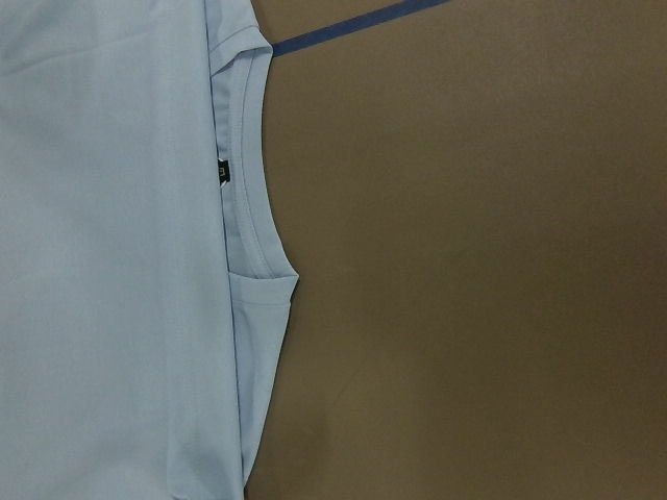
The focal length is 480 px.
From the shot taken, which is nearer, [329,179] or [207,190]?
[329,179]

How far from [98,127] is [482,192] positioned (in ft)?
0.945

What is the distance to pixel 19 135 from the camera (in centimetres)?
39.2

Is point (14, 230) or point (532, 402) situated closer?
point (532, 402)

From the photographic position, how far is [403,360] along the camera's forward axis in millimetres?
288

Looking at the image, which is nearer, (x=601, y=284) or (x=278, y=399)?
(x=601, y=284)

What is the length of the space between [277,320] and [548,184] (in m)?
0.183

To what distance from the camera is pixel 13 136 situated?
393 millimetres

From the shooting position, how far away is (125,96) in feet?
1.200

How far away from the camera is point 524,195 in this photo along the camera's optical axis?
27.9 centimetres

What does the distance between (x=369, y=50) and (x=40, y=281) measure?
29.9cm

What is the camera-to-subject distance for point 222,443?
31.2 centimetres

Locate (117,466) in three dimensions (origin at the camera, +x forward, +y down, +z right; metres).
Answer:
(0.334, 0.151, -0.151)

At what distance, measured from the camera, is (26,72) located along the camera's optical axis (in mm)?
396

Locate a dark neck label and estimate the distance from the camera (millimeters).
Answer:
(224, 172), 334 millimeters

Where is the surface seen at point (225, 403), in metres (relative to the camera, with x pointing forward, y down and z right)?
(0.315, 0.102, -0.071)

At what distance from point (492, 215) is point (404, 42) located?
0.125 m

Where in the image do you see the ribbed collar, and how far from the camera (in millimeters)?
[250, 208], 327 millimeters

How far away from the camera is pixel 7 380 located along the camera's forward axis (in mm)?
369
